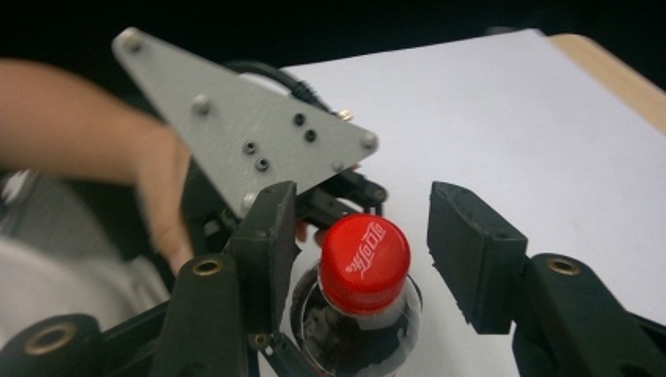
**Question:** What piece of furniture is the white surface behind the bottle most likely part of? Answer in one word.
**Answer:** Table

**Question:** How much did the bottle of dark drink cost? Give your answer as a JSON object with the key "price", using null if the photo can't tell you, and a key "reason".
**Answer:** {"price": null, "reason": "The photo doesn't show what the bottle cost."}

**Question:** Give your best guess for how wide the red cap located at (365, 263) is. (Unit: centimetres)
**Answer:** 2.5 cm.

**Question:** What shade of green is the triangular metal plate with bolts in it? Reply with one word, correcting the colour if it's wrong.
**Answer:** Grey

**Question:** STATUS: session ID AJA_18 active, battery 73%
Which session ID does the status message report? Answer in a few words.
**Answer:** Session AJA_18

